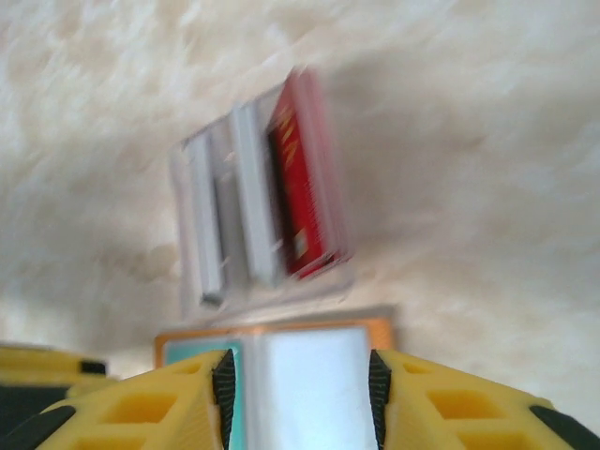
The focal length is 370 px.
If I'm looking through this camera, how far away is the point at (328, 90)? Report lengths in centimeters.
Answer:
23.9 cm.
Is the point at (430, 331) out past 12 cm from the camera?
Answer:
Yes.
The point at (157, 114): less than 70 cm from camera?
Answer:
Yes.
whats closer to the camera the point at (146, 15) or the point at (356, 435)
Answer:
The point at (356, 435).
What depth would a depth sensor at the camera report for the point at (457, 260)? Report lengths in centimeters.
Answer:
19.2 cm.
